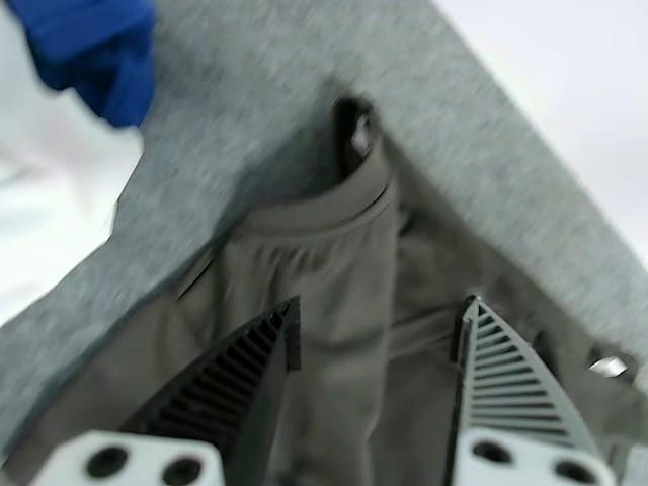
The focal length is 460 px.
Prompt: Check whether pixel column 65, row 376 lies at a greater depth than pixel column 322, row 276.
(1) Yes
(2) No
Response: 2

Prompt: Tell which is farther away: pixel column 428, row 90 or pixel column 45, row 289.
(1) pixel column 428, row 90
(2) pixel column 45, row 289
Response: 1

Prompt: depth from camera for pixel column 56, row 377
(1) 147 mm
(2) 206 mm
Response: 2

